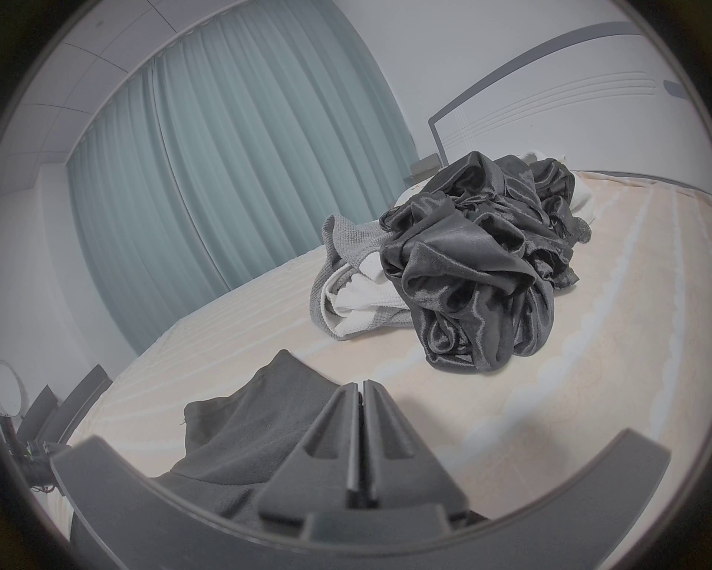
[request] Could you check if pixel (x=409, y=147) is closer to the camera than 300 cm? (yes/no)
[reply] yes
[request] How far into the scene is pixel (x=448, y=132), counting from the camera? A rough figure will do.
[reply] Looks like 80 cm.
[request] Say the depth of pixel (x=419, y=138). A rough figure will do.
[reply] About 109 cm.
[request] Is the separation between pixel (x=289, y=258) and the camera under 180 cm? (yes/no)
[reply] yes
[request] Tell me the distance from the viewpoint to pixel (x=315, y=124). A rough figure will do.
[reply] Approximately 105 cm.
